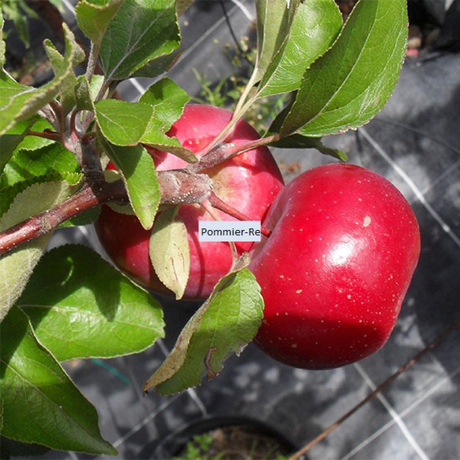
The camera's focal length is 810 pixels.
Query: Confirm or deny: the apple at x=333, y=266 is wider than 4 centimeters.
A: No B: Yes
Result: B
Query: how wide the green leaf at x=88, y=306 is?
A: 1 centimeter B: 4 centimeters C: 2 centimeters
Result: B
